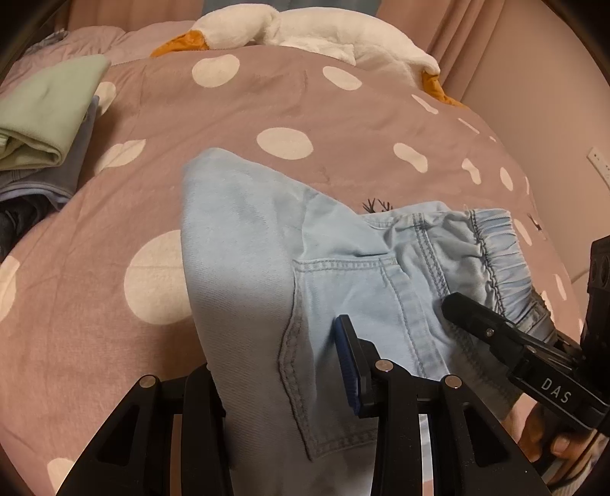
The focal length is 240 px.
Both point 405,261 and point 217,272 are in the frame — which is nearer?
point 217,272

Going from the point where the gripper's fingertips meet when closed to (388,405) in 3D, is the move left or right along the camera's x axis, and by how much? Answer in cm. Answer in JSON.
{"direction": "right", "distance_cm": 2.5}

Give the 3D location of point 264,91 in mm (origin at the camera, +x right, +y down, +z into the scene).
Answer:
(-56, -235, 263)

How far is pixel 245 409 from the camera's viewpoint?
6.8cm

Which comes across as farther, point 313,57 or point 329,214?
point 313,57

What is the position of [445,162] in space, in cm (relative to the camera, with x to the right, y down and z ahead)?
(25.5, -17.9, 34.7)

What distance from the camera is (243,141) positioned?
231 millimetres

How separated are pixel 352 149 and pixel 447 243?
0.18 meters

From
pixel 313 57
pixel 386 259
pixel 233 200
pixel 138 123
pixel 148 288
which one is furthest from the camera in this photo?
pixel 313 57

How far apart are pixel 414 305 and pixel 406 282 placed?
1.6 centimetres

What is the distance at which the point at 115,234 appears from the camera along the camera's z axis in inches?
5.38

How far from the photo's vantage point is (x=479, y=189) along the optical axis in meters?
0.35

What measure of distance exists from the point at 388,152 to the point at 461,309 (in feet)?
0.85

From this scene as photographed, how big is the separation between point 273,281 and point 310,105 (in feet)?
0.97

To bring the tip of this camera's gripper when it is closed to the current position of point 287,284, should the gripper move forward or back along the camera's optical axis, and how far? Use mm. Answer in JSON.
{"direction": "back", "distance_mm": 30}

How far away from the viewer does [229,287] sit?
0.09 meters

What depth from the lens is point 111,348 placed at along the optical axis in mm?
98

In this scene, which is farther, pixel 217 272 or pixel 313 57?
pixel 313 57

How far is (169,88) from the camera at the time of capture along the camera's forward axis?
0.729 feet

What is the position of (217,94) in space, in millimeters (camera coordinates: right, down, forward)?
(-119, -226, 246)

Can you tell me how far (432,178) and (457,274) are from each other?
21.9cm

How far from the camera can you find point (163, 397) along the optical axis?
6.1 cm

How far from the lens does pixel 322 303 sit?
0.12 metres

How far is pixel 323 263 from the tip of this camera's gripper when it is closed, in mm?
35

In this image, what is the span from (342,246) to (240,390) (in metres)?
0.10

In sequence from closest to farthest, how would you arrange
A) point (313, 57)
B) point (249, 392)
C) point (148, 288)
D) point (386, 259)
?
point (249, 392) < point (148, 288) < point (386, 259) < point (313, 57)

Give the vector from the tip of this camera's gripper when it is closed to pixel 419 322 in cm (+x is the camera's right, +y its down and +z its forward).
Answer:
(7.3, 0.4, 0.3)
